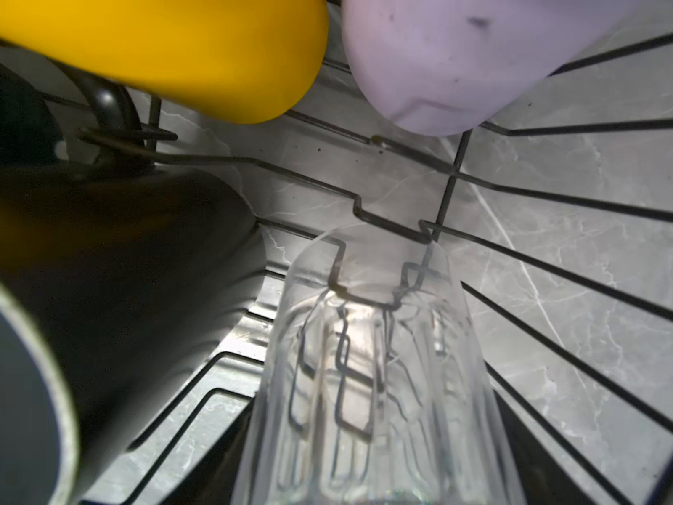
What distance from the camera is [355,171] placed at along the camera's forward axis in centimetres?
16.1

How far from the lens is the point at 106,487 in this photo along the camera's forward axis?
0.23 meters

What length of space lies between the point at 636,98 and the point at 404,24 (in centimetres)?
16.9

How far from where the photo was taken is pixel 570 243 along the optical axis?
158 mm

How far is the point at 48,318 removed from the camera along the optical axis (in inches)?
2.21

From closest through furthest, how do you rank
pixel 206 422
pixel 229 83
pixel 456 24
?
pixel 456 24, pixel 229 83, pixel 206 422

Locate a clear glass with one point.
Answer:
(370, 349)

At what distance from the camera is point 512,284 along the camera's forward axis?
0.550 ft

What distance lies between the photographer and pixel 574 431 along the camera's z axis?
7.43 inches

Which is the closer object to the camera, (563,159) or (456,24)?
(456,24)

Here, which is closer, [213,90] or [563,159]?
[213,90]

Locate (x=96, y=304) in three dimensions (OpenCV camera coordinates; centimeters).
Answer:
(-4.7, 0.9, 6.4)

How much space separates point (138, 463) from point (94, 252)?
0.23m

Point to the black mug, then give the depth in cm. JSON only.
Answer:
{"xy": [125, 284], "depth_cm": 7.2}

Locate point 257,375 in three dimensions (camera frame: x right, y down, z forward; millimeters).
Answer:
(-51, 77, 201)

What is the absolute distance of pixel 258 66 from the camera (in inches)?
3.27

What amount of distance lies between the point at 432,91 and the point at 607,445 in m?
0.27

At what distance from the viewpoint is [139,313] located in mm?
74

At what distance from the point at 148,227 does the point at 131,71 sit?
3.6cm
